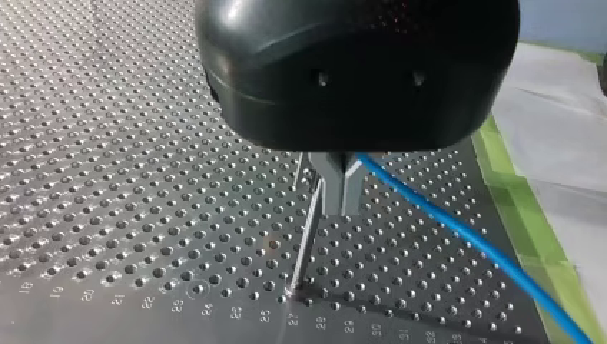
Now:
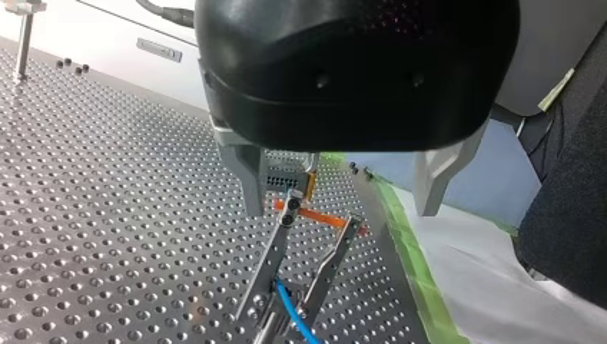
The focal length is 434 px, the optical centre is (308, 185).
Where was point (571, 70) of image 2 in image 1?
out of view
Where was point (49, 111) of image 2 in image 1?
[123, 21]
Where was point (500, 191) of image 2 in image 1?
[590, 16]
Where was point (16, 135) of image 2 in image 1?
[105, 51]
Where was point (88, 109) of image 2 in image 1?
[155, 12]
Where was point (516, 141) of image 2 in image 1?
out of view
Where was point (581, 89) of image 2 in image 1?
out of view
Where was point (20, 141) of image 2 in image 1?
[109, 56]
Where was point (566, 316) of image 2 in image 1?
out of view
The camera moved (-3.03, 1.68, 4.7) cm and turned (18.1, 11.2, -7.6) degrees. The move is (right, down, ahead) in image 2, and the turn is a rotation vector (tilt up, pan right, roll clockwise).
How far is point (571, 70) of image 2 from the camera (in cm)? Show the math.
In image 1: out of view, so can't triangulate
Estimated depth ≈ 123.0 cm
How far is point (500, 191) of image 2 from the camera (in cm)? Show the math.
In image 1: (590, 16)
Lens distortion: small
With the camera's turn undone = (590, 16) rotated by (-18.1, -11.2, 7.6) degrees = (479, 197)
Disparity in x = 479 - 500 = -21 px
Pixels from centre = 479 - 308 = 171 px
Depth = (focal length · move right - pixels from centre · move ahead) / disparity = (434 · (-3.03) - 171 · 4.7) / (-21) = (-1315.02 - 803.7) / (-21) = -2118.72 / (-21) = 100.9 cm
